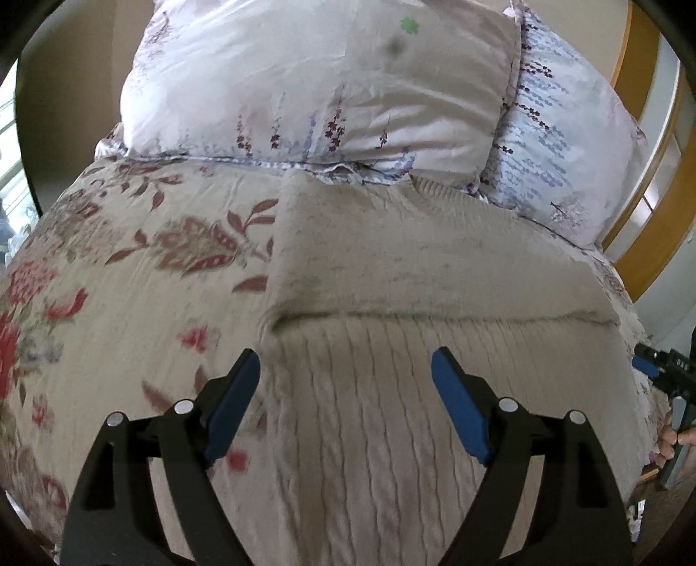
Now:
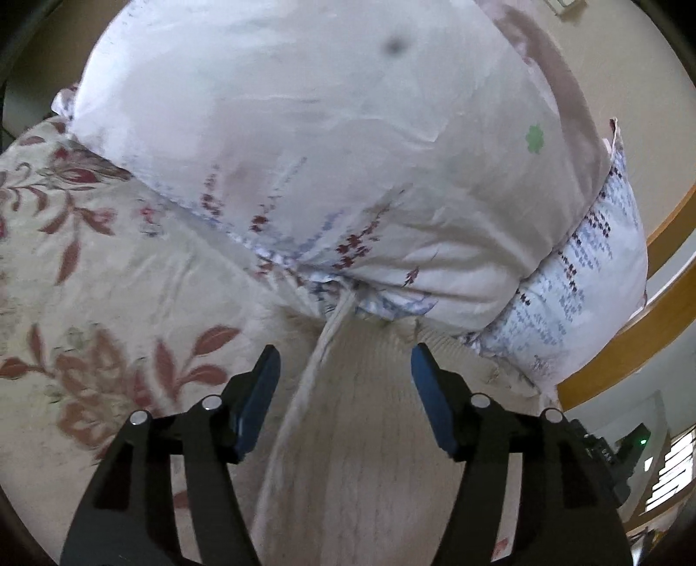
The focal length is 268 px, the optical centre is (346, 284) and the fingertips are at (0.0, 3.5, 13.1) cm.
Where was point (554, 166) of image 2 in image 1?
[439, 34]
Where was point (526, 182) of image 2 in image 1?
[422, 50]
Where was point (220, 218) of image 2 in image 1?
[252, 150]
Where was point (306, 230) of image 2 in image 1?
[303, 131]
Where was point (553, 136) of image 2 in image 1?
[426, 18]
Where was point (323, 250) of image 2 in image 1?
[318, 140]
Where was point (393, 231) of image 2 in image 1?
[352, 112]
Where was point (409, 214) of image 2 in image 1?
[355, 98]
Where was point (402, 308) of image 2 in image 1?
[394, 170]
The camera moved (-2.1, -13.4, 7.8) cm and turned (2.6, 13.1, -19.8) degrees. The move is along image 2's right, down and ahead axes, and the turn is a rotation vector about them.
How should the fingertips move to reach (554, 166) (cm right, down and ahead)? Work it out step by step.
Match in image 1: (439, 34)
Lens distortion: too large to triangulate
Depth by eye ≈ 15.6 cm
Right of the camera ≈ 17.3 cm
Down from the camera ≈ -9.8 cm
From the fingertips = (right, down, depth) − fingertips = (17.3, -9.8, 15.6) − (0.0, 3.5, 13.1) = (17.3, -13.3, 2.5) cm
Between the fingers? no
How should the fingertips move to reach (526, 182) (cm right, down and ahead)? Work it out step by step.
Match in image 1: (422, 50)
Lens distortion: too large to triangulate
Depth by eye ≈ 15.7 cm
Right of the camera ≈ 13.5 cm
Down from the camera ≈ -7.6 cm
From the fingertips = (right, down, depth) − fingertips = (13.5, -7.6, 15.7) − (0.0, 3.5, 13.1) = (13.5, -11.1, 2.6) cm
Between the fingers? no
